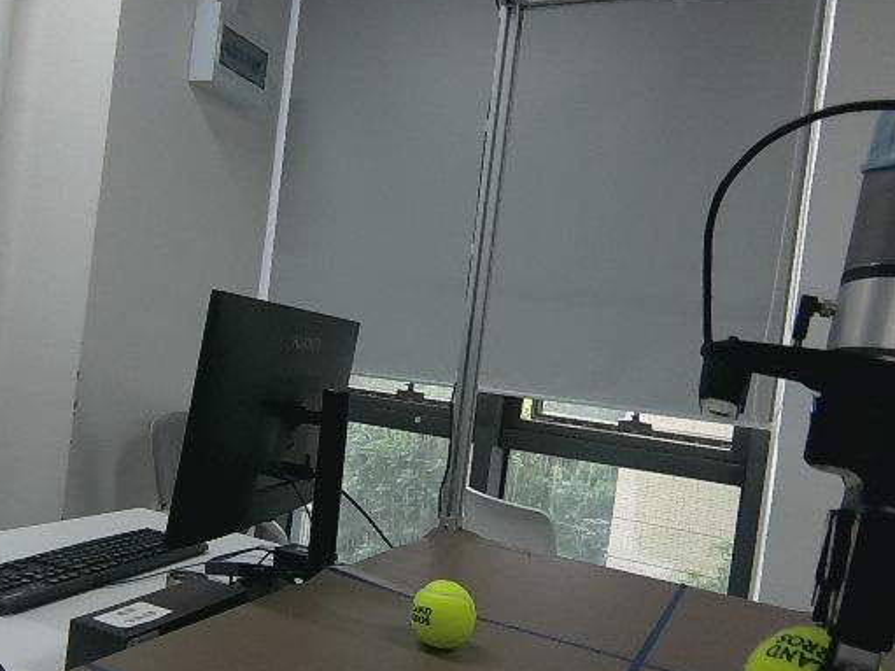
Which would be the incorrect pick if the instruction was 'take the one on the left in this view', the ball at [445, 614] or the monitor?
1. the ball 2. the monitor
1
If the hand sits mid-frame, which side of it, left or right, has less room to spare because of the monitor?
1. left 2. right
1
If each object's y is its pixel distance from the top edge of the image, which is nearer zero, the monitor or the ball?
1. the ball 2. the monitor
2
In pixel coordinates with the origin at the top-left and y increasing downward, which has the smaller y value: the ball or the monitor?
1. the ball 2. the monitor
2
